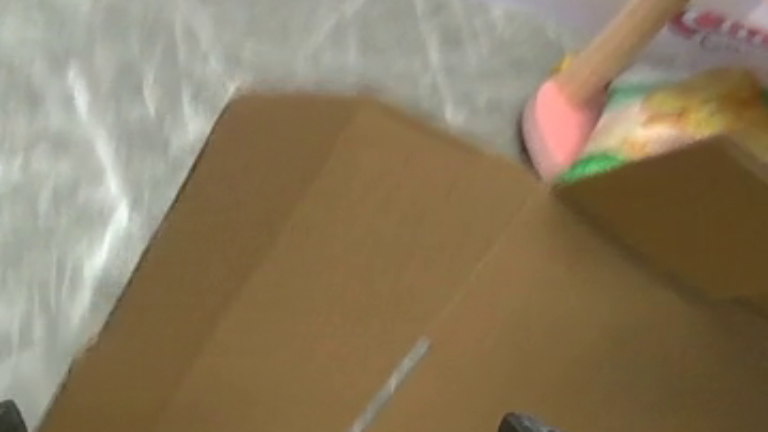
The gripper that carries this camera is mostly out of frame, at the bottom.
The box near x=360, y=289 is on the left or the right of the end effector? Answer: My answer: right.
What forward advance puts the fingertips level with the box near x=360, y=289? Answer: 7.8 cm along the approach axis.
